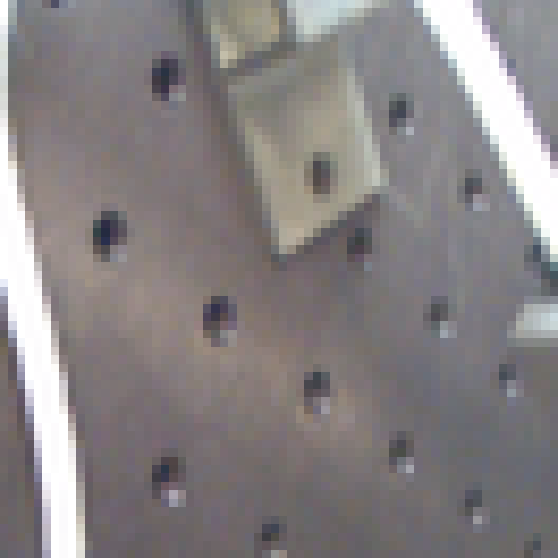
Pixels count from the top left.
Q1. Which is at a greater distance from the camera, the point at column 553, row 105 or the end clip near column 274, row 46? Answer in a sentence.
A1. It's the point at column 553, row 105.

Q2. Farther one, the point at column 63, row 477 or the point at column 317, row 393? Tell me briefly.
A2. The point at column 317, row 393.

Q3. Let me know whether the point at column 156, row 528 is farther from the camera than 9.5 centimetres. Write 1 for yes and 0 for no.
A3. 1

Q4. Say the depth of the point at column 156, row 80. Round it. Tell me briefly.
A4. Close to 17 centimetres.

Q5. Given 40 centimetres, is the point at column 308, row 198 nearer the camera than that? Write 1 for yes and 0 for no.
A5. 1

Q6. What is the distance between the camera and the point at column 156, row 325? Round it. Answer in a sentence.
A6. I'd say 16 centimetres.

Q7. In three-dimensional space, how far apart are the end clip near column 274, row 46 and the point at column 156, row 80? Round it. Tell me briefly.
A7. About 3 centimetres, straight-line.

